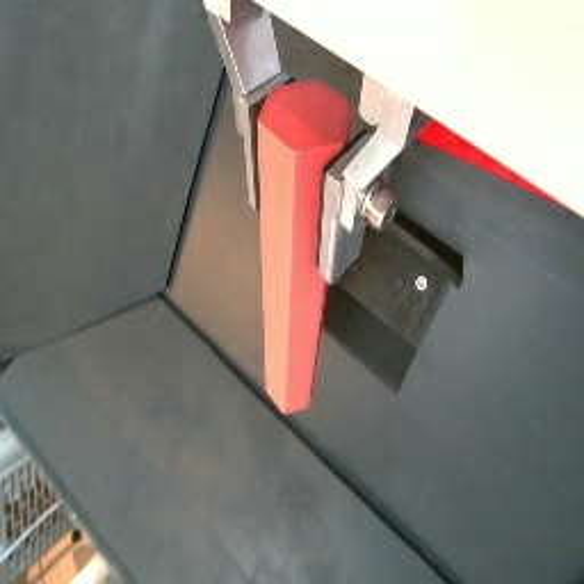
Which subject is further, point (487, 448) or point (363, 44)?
point (487, 448)

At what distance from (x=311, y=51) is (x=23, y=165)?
1.032 ft

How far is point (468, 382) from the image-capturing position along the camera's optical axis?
1.097 feet

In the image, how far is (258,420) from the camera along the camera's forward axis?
42.7 centimetres

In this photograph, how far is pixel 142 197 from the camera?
16.45 inches

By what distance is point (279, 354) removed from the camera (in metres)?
0.186

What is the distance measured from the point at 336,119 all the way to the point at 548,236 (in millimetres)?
260

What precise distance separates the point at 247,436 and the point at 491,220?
306mm

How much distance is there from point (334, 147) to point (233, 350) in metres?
0.357

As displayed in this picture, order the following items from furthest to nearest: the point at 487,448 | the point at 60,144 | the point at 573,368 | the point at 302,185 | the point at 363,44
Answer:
the point at 60,144
the point at 487,448
the point at 573,368
the point at 302,185
the point at 363,44

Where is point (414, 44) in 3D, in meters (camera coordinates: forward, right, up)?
(0.068, 0.025, 0.036)

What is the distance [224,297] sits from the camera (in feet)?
1.451

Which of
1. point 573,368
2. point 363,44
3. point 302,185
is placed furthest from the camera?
point 573,368

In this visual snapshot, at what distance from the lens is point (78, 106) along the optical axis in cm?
36.5

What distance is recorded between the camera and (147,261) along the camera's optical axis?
45.2 centimetres

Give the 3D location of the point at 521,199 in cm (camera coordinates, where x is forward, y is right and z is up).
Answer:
(29.2, 19.5, 5.7)

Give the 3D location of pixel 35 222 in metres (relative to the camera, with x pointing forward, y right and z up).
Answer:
(0.402, -0.285, 0.060)

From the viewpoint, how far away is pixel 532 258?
0.295m

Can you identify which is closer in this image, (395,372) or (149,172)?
(395,372)

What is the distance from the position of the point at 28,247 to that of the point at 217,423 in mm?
270

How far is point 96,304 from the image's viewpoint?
0.461m

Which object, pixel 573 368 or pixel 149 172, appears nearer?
pixel 573 368

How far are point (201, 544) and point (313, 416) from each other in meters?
0.161
